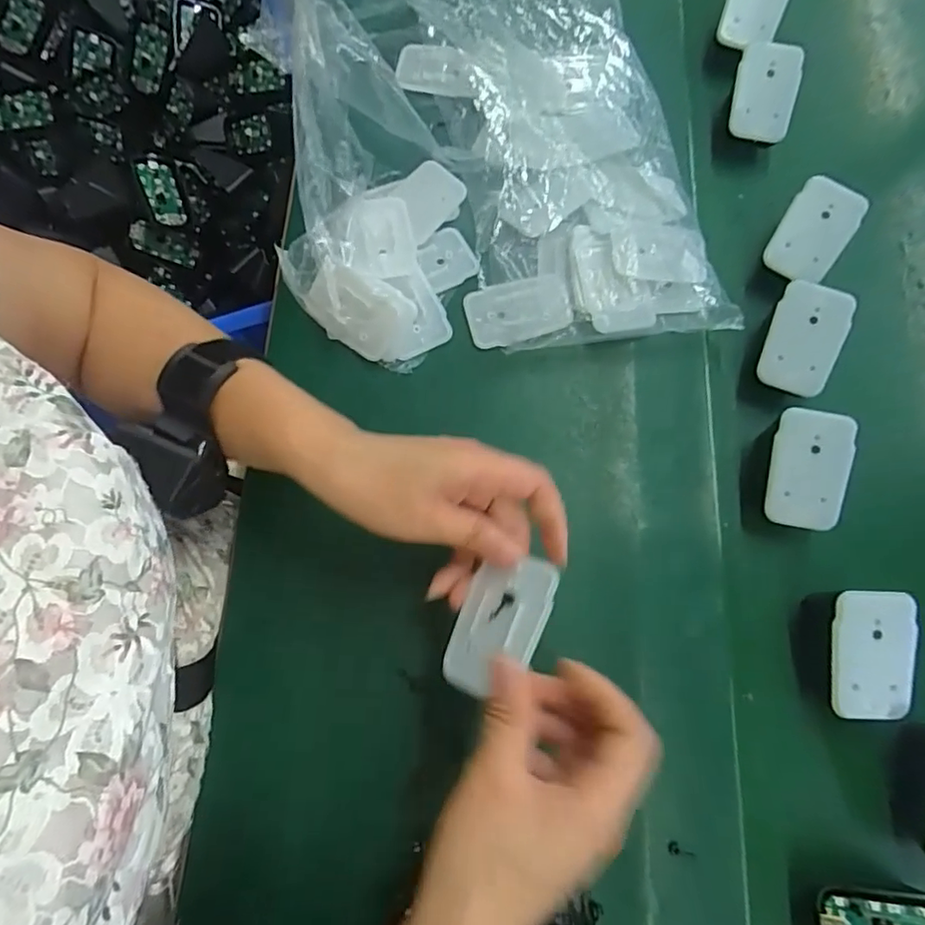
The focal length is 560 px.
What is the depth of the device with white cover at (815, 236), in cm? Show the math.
Endpoints: (842, 184), (786, 279)
True span ≈ 7.3 cm
Apparent span = √((842 - 786)² + (279 - 184)²) = 110 px
Depth = focal length · true span / apparent span = 560 · 7.3 / 110 = 37.2 cm
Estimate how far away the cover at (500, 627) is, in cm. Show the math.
Endpoints: (529, 556), (474, 698)
True span ≈ 7.5 cm
Apparent span = √((529 - 474)² + (698 - 556)²) = 152 px
Depth = focal length · true span / apparent span = 560 · 7.5 / 152 = 27.6 cm
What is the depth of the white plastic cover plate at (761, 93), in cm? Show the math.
Endpoints: (774, 41), (756, 142)
True span ≈ 7.4 cm
Apparent span = √((774 - 756)² + (142 - 41)²) = 103 px
Depth = focal length · true span / apparent span = 560 · 7.4 / 103 = 40.2 cm
